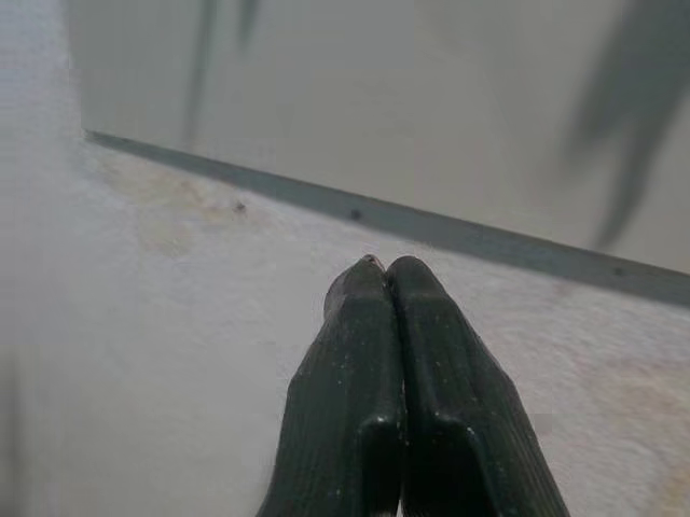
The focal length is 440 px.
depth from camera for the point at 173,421 approximately 0.28 meters
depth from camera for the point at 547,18 approximately 0.11 meters
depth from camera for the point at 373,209 approximately 0.15 meters
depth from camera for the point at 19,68 approximately 0.22 meters
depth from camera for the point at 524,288 approximately 0.14 meters
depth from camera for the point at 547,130 approximately 0.12 meters
